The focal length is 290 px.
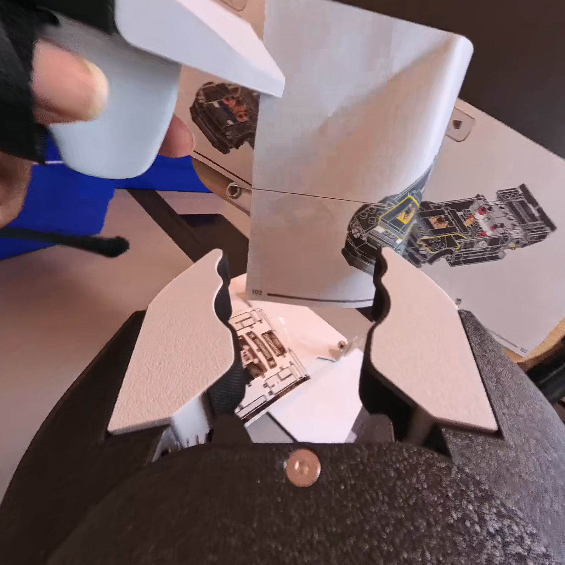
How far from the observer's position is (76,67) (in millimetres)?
65

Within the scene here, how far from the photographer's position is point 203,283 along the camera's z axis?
0.341 feet

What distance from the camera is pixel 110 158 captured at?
0.092 m

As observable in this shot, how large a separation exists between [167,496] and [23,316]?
0.283m

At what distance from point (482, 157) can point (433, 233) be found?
0.193 feet

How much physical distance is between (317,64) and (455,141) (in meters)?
0.131

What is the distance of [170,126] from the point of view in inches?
4.60

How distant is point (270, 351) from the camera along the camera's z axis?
30.8 centimetres

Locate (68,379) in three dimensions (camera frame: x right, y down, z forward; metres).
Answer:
(-0.159, 0.071, 0.233)

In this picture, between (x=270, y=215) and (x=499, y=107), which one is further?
(x=499, y=107)

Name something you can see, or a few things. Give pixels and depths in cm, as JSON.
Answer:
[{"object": "table", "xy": [37, 332], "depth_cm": 25.0}]

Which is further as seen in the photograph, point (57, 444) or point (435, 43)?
point (435, 43)

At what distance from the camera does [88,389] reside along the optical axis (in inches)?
2.82

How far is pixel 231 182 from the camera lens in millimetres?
238

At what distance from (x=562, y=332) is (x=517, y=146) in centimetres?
13.6

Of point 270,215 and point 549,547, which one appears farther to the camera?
point 270,215

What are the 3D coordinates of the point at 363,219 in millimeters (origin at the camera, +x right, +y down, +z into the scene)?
(40, -32, 135)

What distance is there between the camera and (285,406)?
0.926 feet
